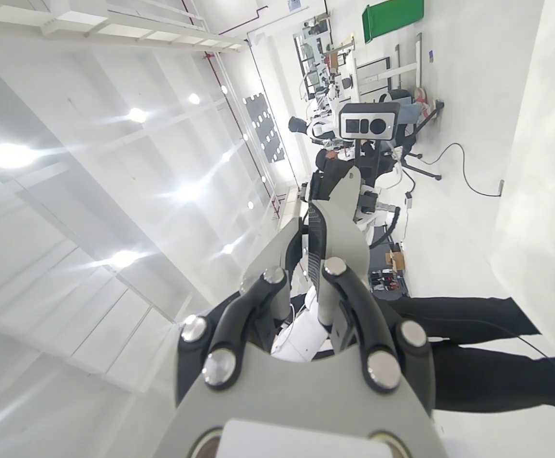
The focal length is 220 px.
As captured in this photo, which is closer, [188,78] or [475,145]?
[475,145]

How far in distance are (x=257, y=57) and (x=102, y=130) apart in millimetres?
4337

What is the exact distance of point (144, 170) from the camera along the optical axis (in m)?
4.581

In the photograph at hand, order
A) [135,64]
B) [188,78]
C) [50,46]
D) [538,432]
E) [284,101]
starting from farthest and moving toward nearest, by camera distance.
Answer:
[284,101]
[188,78]
[135,64]
[50,46]
[538,432]

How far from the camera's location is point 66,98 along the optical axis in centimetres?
378.3

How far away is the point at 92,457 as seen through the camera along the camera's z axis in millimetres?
3954

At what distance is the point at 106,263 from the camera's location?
4.205 m

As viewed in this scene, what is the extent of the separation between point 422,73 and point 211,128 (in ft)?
17.407

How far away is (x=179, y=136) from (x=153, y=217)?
202.1 centimetres

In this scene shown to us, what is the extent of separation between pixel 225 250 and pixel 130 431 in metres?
3.566

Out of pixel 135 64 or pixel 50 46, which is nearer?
pixel 50 46

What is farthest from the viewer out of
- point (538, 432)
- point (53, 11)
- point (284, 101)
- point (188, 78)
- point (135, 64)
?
point (284, 101)

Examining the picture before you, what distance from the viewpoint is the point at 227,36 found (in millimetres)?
5678

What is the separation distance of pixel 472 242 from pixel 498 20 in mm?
1469

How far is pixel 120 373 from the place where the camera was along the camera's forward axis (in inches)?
167.70

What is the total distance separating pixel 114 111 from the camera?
425.9cm

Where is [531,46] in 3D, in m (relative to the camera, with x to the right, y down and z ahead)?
(1.121, -0.808, 0.757)

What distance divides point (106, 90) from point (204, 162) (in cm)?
209.3

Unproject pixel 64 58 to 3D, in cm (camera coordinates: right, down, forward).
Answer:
(-342.6, -280.0, 376.8)

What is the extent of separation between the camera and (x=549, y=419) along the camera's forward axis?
1.100 meters

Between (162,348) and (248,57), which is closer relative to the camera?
(162,348)

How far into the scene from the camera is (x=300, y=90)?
5.992 meters

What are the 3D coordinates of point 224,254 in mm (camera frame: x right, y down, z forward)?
(-1315, 632, 5911)
